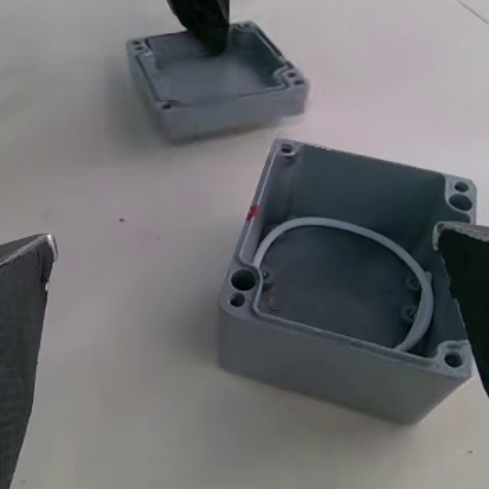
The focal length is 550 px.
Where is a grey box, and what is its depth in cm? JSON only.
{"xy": [296, 343], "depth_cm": 15.6}
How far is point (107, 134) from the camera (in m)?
0.26
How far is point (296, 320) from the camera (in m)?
0.19
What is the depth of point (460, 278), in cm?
9.5
